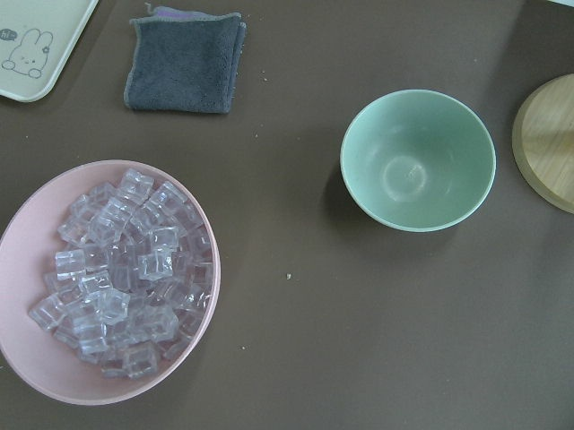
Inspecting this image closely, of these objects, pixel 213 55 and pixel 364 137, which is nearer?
pixel 364 137

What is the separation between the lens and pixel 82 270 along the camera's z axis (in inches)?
15.12

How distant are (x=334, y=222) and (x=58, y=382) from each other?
281 mm

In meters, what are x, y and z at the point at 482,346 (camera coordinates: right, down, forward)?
(0.178, 0.122, 0.380)

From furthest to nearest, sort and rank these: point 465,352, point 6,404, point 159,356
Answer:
point 6,404 → point 465,352 → point 159,356

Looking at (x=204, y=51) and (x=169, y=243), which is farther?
(x=204, y=51)

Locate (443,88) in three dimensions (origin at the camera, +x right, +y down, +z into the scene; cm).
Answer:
(16.6, -13.4, 44.2)

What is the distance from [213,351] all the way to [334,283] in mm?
136

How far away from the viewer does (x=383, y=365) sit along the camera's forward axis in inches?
15.21

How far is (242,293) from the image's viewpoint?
1.368ft

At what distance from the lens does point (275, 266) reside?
419mm

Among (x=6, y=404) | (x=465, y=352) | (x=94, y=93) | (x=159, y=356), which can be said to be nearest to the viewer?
(x=159, y=356)

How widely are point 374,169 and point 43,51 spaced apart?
432 mm

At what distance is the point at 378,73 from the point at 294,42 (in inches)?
4.05

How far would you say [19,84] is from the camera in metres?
0.506

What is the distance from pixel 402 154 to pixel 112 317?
0.312m

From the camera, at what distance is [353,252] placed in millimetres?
413

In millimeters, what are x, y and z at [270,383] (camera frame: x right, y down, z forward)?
(-17, 162, 394)

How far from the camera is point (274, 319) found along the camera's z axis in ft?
1.336

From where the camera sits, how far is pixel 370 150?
0.410 m

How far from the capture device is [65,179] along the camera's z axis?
14.40 inches

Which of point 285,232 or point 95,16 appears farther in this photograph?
point 95,16

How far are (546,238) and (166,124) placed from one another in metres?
0.412
